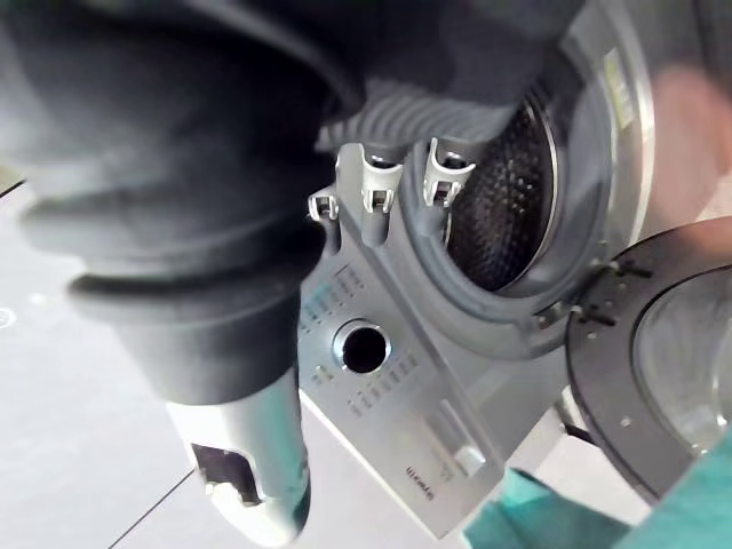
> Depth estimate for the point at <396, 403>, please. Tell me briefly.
Approximately 36.1 centimeters.
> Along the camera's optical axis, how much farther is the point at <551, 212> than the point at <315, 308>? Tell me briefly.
It's 21.2 centimeters farther away.
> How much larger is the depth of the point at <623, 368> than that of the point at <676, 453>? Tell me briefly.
6.5 centimeters.
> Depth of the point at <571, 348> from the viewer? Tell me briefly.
Looks like 42.4 centimeters.
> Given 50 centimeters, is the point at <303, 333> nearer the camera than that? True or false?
true
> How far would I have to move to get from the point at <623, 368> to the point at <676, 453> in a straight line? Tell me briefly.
Approximately 9.3 centimeters.
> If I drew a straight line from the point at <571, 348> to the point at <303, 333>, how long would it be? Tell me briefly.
I get 33.4 centimeters.
